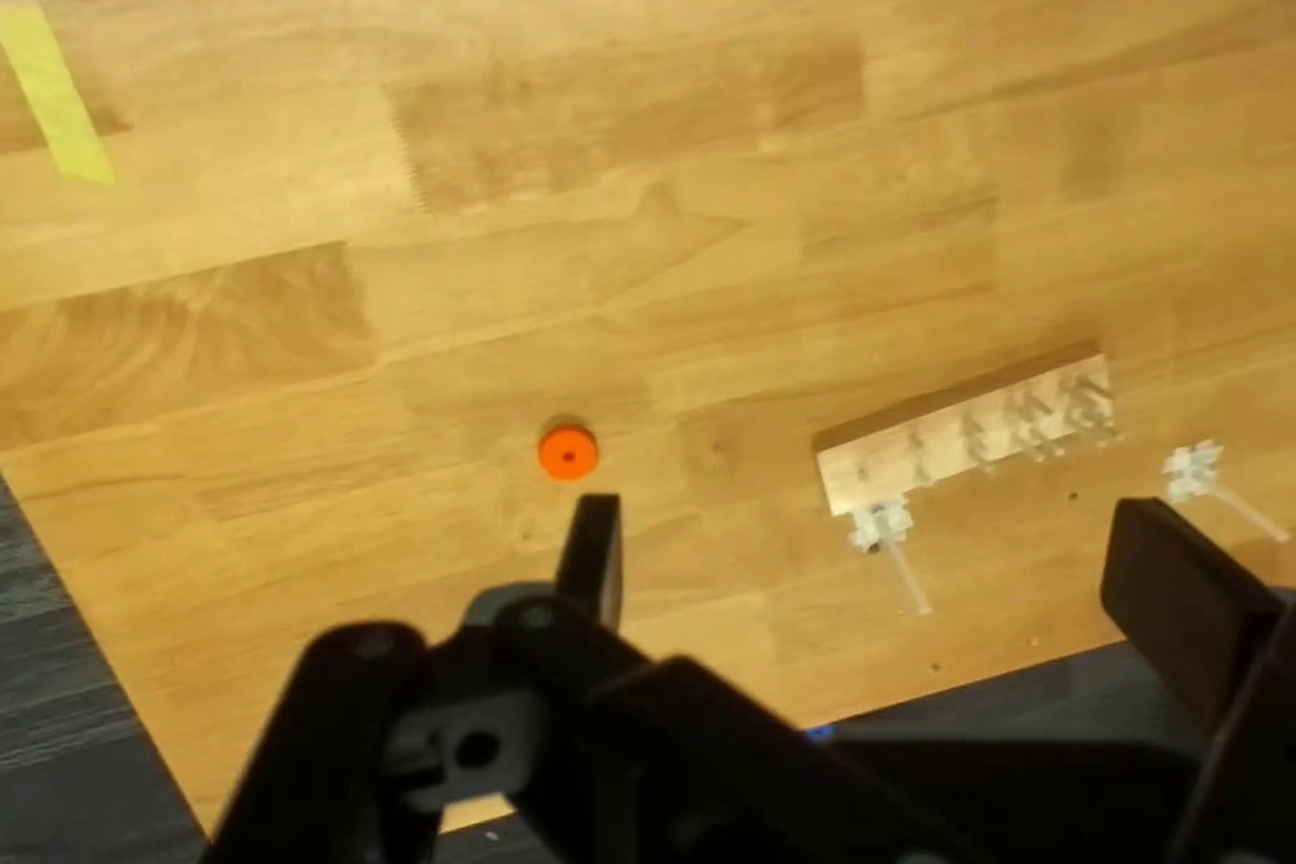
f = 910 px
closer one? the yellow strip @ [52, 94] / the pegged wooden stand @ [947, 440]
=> the yellow strip
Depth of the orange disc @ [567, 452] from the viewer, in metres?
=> 0.583 m
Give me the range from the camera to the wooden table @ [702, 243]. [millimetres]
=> 559 mm
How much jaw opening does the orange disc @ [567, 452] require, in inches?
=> 1.6 in
